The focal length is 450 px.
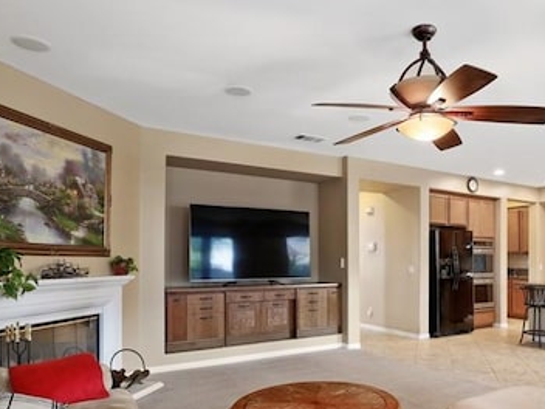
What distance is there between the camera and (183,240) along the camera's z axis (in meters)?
5.85

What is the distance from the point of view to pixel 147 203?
5.14 m

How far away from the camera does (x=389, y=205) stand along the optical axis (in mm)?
7416

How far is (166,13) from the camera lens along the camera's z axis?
2.81m

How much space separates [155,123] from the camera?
507 centimetres

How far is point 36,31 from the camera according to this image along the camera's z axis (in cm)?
318

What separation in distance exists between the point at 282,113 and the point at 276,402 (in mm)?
2857

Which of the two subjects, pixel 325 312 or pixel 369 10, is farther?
pixel 325 312

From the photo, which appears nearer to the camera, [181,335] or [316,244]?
[181,335]

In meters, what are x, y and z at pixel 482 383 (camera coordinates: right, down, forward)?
(2.02, 1.73, 3.97)

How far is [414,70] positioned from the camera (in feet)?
10.7

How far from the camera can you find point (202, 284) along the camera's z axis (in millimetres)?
5668

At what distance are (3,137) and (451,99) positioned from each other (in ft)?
10.1

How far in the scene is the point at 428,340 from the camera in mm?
6332

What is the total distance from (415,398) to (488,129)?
284 cm

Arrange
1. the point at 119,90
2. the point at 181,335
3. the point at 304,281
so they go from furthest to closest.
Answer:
the point at 304,281, the point at 181,335, the point at 119,90

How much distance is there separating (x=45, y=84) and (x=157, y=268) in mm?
2022

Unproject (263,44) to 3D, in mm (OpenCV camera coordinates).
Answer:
(-27, -1010, 3078)

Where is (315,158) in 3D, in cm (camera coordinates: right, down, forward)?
(59, -59, 606)

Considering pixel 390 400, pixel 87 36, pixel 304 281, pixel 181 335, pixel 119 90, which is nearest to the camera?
pixel 390 400

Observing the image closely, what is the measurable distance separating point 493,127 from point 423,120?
2212 millimetres

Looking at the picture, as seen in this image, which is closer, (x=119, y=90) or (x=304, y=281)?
(x=119, y=90)

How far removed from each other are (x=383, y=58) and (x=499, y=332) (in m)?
5.69
